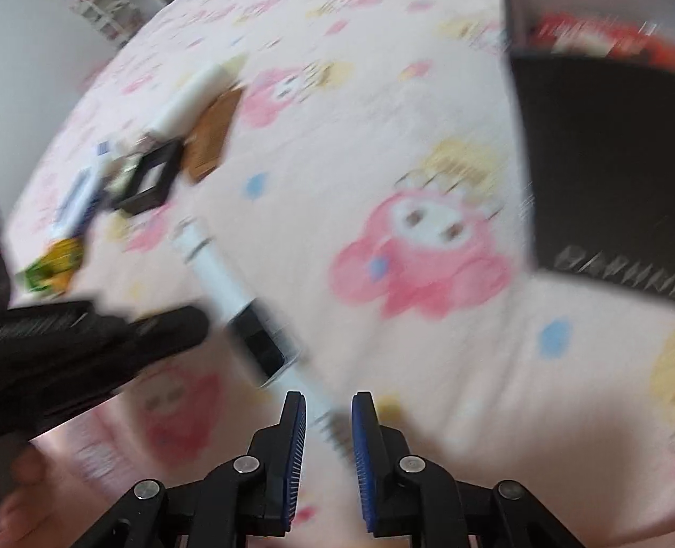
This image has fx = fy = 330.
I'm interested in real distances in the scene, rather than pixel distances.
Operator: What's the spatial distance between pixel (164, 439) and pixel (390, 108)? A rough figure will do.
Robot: 26 cm.
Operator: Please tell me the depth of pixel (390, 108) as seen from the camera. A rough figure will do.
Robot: 19 cm.
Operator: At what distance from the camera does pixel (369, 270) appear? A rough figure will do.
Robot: 15 cm.
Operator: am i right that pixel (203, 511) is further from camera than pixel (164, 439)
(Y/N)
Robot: N.
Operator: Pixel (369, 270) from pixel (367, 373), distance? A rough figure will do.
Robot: 5 cm.
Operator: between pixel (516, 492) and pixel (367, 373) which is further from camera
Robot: Pixel (367, 373).
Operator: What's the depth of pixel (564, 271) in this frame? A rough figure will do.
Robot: 13 cm.
